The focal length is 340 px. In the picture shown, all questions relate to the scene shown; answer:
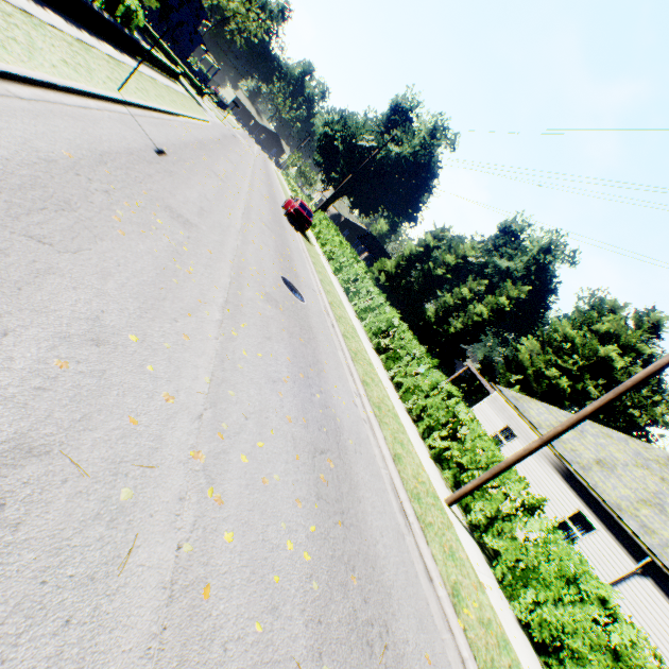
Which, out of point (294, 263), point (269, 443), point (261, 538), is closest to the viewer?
point (261, 538)

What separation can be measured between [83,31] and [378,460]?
16.5 m

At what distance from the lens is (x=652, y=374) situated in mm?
7087

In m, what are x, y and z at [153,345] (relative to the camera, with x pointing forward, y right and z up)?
(3.75, -2.00, -0.12)

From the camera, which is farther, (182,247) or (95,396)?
(182,247)

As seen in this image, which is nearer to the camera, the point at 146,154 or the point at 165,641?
the point at 165,641

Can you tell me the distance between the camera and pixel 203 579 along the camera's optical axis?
247 centimetres

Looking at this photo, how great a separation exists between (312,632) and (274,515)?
1.00 meters

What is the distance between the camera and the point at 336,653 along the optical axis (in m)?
2.97

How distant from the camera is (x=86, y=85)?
25.4 ft

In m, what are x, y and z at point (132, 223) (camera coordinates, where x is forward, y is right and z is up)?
(5.26, -3.14, 1.73)

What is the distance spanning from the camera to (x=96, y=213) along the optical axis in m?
4.63

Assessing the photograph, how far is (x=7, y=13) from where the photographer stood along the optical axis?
6.81 m

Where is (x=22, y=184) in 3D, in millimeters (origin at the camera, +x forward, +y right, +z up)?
(3831, -3529, 1704)

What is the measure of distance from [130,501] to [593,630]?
318 inches

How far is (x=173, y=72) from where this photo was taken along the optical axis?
2400cm

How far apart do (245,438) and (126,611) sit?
202 cm

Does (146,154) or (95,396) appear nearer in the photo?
(95,396)

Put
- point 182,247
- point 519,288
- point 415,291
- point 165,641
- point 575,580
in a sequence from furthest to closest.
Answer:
1. point 519,288
2. point 415,291
3. point 575,580
4. point 182,247
5. point 165,641

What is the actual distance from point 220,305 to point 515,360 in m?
48.8

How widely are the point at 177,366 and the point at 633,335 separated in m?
51.4

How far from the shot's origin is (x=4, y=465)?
199cm

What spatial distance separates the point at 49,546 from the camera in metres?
1.91
